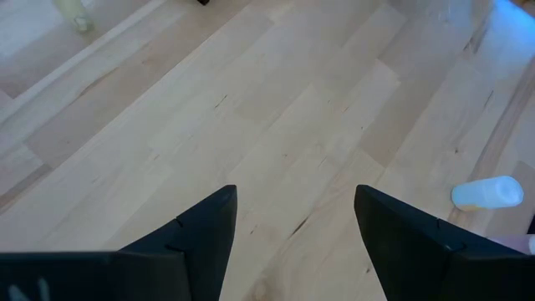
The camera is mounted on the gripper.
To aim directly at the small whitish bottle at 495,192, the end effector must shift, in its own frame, down.
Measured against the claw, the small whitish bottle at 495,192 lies right.
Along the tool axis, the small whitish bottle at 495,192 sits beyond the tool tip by 15.3 cm.
